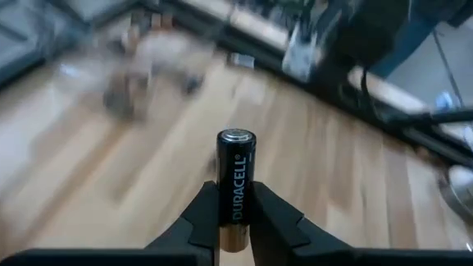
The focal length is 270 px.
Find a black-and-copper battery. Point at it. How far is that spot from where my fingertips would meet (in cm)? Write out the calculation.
Where the fingertips would meet: at (236, 196), depth ≈ 11.0 cm
Black-and-copper battery: at (237, 139), depth ≈ 9.1 cm
Forward = object depth - fingertip depth = 9.1 - 11.0 = -1.9 cm
Right of the fingertips ≈ -0.2 cm
Down from the fingertips ≈ -2.2 cm
Total distance = √(forward² + right² + down²) = √((-1.9)² + (-0.2)² + (-2.2)²) = 2.9 cm
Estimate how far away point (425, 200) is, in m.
0.403
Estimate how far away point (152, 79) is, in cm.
38.4
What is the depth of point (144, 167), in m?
0.301
